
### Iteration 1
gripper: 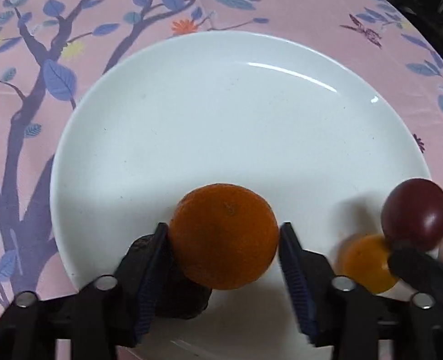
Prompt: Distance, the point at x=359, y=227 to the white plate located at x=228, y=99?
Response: roughly 13.6 centimetres

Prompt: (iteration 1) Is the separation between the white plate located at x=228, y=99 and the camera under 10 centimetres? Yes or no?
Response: no


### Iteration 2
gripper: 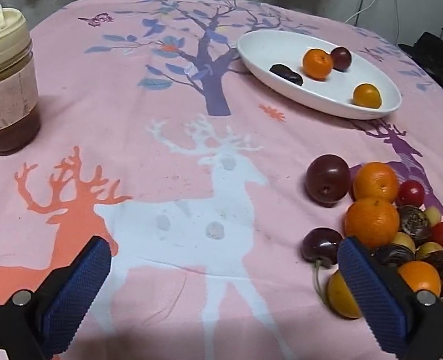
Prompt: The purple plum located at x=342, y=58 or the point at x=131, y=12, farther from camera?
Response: the point at x=131, y=12

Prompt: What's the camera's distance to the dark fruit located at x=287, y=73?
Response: roughly 31.3 centimetres

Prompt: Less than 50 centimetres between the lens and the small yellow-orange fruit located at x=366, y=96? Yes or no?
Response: yes

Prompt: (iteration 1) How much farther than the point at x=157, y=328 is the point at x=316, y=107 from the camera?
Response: roughly 9.8 centimetres

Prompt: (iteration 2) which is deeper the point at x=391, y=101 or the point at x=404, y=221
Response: the point at x=391, y=101

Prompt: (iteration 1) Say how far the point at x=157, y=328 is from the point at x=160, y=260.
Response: roughly 5.0 centimetres

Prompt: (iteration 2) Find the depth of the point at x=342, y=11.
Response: roughly 102.5 centimetres

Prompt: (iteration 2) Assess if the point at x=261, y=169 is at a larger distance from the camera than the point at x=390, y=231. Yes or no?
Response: yes

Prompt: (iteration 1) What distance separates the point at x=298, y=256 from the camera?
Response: roughly 9.5 centimetres

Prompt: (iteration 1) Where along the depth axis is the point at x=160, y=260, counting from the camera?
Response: roughly 9.9 centimetres

